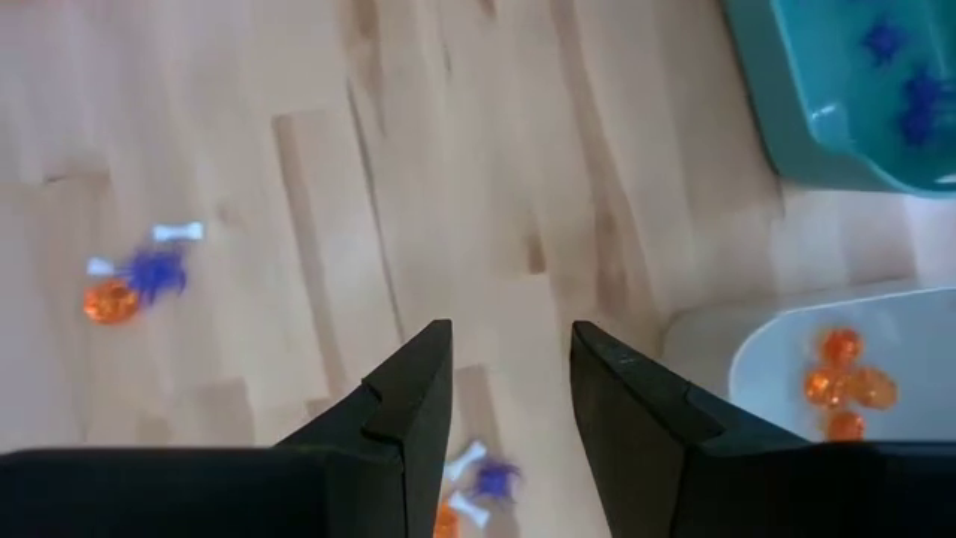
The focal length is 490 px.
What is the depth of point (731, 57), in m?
0.273
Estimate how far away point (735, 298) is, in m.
0.279
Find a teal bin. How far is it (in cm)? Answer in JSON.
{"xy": [838, 109], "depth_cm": 27.5}
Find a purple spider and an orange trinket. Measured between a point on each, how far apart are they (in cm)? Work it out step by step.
Purple spider: at (496, 475), depth ~ 27.2 cm
Orange trinket: at (111, 301), depth ~ 24.9 cm
Gap in the image plane ~ 22.4 cm
Depth gap = 27.2 - 24.9 = 2.3 cm
Distance = sqrt(gap in the image plane**2 + depth gap**2) = sqrt(22.4**2 + 2.3**2) = 22.5 cm
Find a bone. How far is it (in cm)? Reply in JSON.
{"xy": [475, 453], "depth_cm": 27.1}
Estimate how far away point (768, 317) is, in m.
0.208
